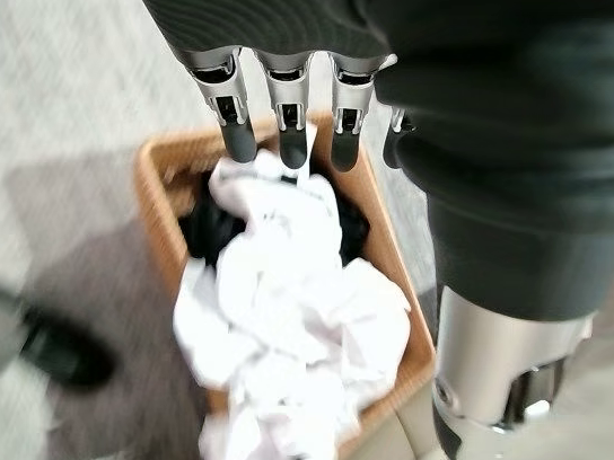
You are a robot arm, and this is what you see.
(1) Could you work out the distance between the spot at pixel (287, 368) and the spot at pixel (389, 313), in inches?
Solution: 5.9 inches.
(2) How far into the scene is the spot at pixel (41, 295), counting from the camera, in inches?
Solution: 17.3 inches.
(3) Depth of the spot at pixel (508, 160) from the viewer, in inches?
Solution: 2.2 inches.
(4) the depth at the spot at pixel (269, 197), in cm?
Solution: 38.7 centimeters.
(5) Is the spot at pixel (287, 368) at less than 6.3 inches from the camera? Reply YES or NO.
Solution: NO.
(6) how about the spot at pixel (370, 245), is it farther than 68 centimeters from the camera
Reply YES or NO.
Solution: NO.
